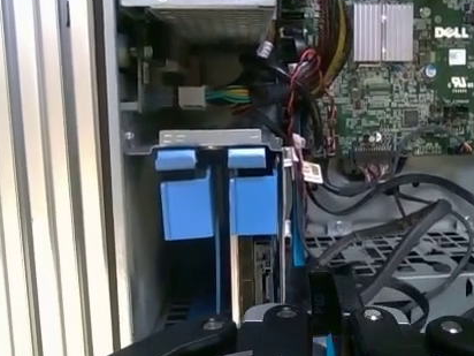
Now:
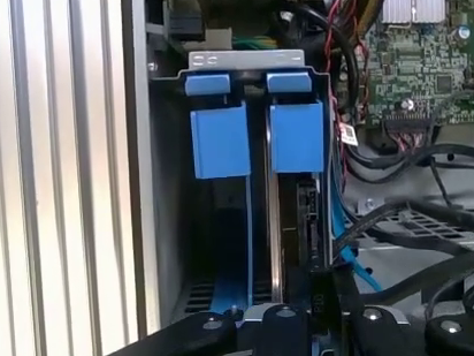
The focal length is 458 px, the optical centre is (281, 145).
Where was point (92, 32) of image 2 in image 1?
[81, 63]
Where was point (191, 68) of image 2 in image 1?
[161, 144]
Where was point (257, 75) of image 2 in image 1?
[220, 148]
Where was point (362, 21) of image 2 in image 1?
[328, 73]
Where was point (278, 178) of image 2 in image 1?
[238, 238]
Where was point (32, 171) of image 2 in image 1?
[27, 191]
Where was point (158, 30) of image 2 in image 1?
[131, 107]
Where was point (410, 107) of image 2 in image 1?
[377, 140]
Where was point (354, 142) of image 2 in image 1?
[319, 179]
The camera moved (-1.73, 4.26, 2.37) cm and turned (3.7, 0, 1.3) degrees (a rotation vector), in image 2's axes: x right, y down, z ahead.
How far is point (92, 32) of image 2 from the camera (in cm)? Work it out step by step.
Same point in image 1: (81, 63)
Lens distortion: small
With the camera's turn undone = (81, 63) rotated by (-3.7, 0, -1.3) degrees = (81, 98)
Parallax in y = 98 - 32 = 66 px
Pixels from centre = 98 - 145 = -47 px
Depth = (focal length · move down - pixels from centre · move ahead) / parallax = (458 · 4.26 - (-47) · 2.37) / 66 = (1951.08 - (-111.39)) / 66 = 2062.47 / 66 = 31.2 cm
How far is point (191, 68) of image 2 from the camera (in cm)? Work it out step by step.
Same point in image 1: (161, 144)
Lens distortion: small
With the camera's turn undone = (161, 144) rotated by (-3.7, 0, -1.3) degrees = (161, 176)
Parallax in y = 176 - 68 = 108 px
Pixels from centre = 176 - 145 = 31 px
Depth = (focal length · move down - pixels from centre · move ahead) / parallax = (458 · 4.26 - 31 · 2.37) / 108 = (1951.08 - 73.47) / 108 = 1877.61 / 108 = 17.4 cm
